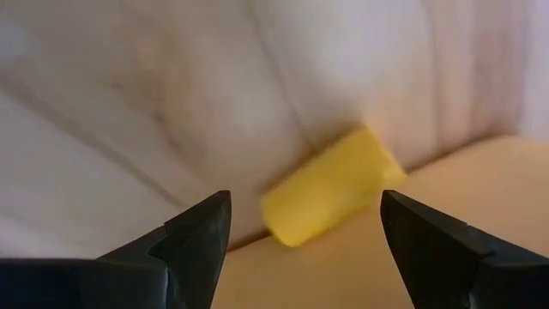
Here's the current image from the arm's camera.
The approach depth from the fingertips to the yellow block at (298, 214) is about 0.023m.
